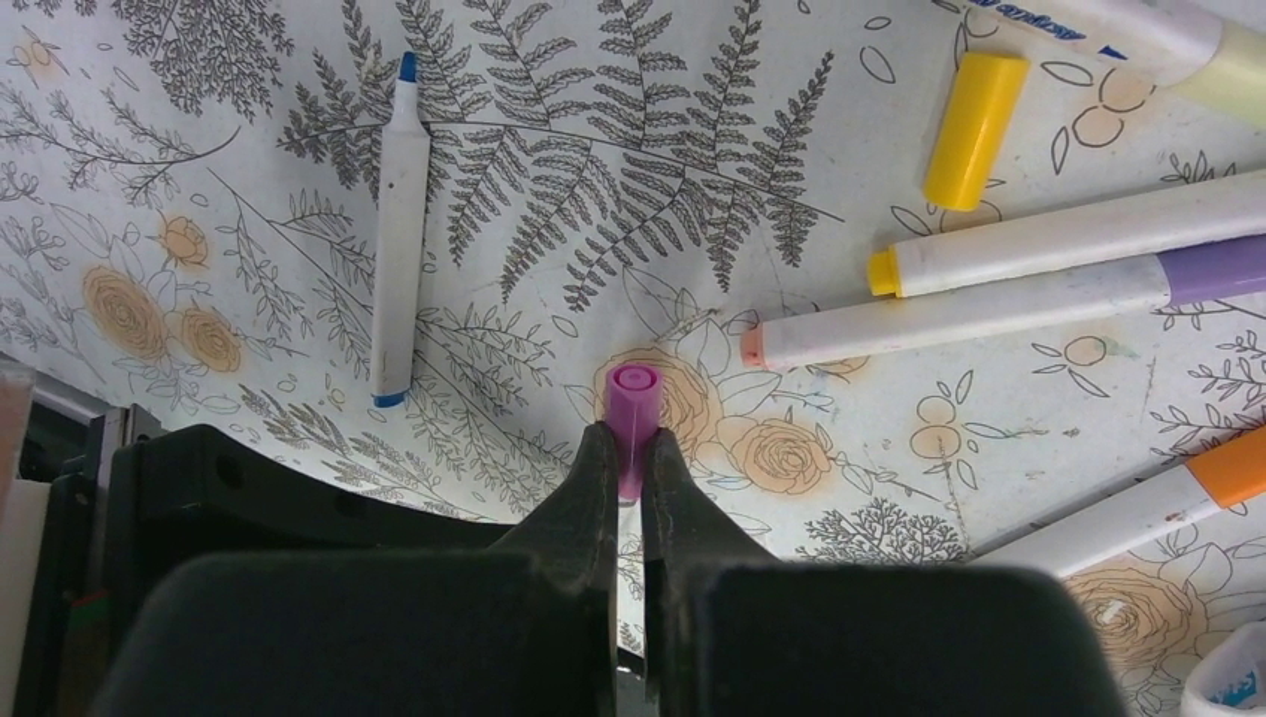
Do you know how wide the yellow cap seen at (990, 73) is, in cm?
1.2 centimetres
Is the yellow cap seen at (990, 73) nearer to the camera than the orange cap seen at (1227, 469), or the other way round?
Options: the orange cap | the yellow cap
the yellow cap
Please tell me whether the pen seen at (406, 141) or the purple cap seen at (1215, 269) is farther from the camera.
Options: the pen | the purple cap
the pen
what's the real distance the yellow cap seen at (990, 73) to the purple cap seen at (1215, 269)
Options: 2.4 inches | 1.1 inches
2.4 inches
